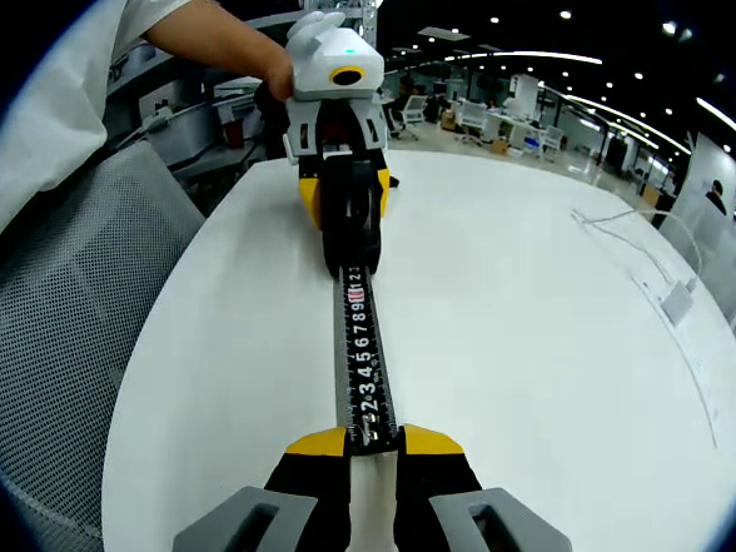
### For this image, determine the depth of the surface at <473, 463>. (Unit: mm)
Approximately 104 mm

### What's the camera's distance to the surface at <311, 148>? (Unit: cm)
Approximately 21.9 cm

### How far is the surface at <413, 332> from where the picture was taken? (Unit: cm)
Approximately 16.8 cm

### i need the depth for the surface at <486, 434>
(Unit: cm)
Approximately 11.5 cm

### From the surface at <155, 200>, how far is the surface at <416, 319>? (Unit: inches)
Approximately 13.1 in

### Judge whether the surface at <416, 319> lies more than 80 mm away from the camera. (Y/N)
Y

